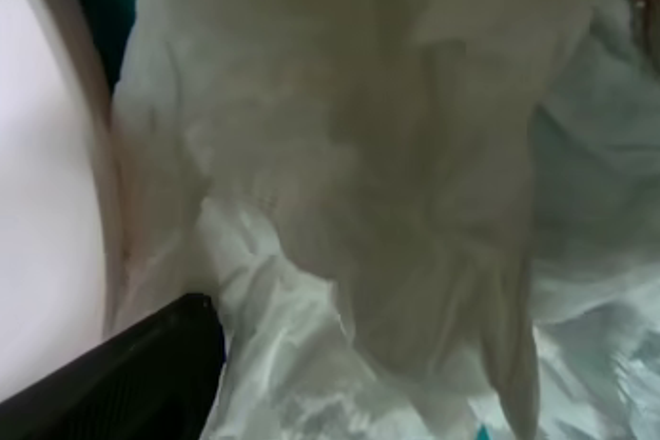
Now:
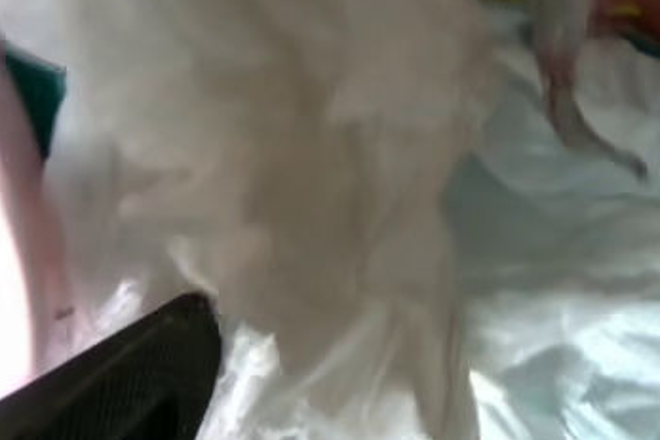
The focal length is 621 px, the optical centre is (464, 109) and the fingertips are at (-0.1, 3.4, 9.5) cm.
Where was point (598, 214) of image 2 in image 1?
out of view
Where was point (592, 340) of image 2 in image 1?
[648, 297]
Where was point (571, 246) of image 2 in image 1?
[636, 201]
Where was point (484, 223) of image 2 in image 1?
[553, 170]
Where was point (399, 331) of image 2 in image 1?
[466, 276]
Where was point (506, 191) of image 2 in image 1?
[573, 143]
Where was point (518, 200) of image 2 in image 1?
[584, 152]
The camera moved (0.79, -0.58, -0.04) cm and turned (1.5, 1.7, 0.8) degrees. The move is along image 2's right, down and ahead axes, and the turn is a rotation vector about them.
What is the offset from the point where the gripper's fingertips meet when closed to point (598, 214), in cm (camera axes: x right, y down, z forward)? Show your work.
Same point in image 1: out of view, so can't triangulate
Estimated depth ≈ 9.6 cm
Right of the camera = (x − centre x) × depth / focal length = (598 − 464) × 9.6 / 621 = 2.1 cm
Down from the camera = (y − centre y) × depth / focal length = (214 − 109) × 9.6 / 621 = 1.6 cm
From the fingertips = (right, down, depth) − fingertips = (2.1, 1.6, 9.6) − (-0.1, 3.4, 9.5) = (2.2, -1.8, 0.1) cm
Is that point where the fingertips would close? maybe
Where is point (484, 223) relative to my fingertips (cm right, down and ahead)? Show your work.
Same point in image 1: (553, 170)
Lens distortion: small
Corrected for the turn = (553, 170) rotated by (-1.5, -1.7, -0.8) degrees = (535, 185)
Parallax in x = 535 − 484 = 51 px
Pixels from centre = 535 − 464 = 71 px
Depth = (focal length × move right − pixels from centre × move ahead) / parallax = (621 × 0.79 − 71 × (-0.04)) / 51 = (490.59 − (-2.84)) / 51 = 493.43 / 51 = 9.7 cm
Right of the camera = (x − centre x) × depth / focal length = (484 − 464) × 9.7 / 621 = 0.3 cm
Down from the camera = (y − centre y) × depth / focal length = (223 − 109) × 9.7 / 621 = 1.8 cm
From the fingertips = (right, down, depth) − fingertips = (0.3, 1.8, 9.7) − (-0.1, 3.4, 9.5) = (0.4, -1.6, 0.2) cm
Is that point where the fingertips would close? maybe
